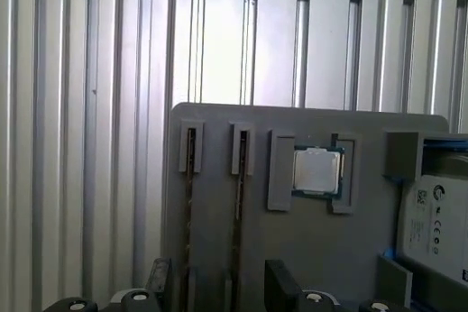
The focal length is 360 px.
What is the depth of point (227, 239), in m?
0.268
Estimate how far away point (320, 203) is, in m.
0.265
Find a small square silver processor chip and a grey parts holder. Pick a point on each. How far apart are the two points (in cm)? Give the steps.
Small square silver processor chip: pixel (316, 164), depth: about 25.5 cm
Grey parts holder: pixel (234, 213), depth: about 26.7 cm
Gap across the image: about 6.8 cm
Depth gap = 26.7 - 25.5 = 1.2 cm
Straight-line distance = sqrt(gap across the image^2 + depth gap^2) = sqrt(6.8^2 + 1.2^2) = 6.9 cm
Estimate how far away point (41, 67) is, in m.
0.272
